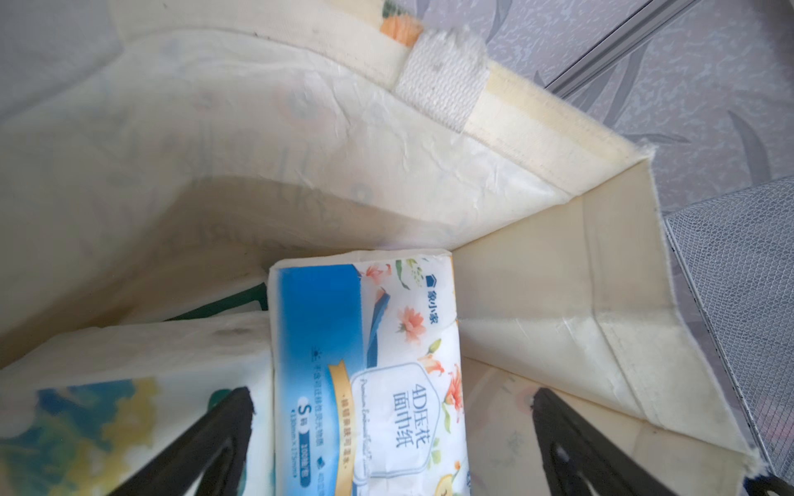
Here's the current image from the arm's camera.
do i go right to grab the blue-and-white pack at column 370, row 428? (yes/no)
No.

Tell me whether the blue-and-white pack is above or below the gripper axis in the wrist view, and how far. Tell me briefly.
Around 33 mm down, I think.

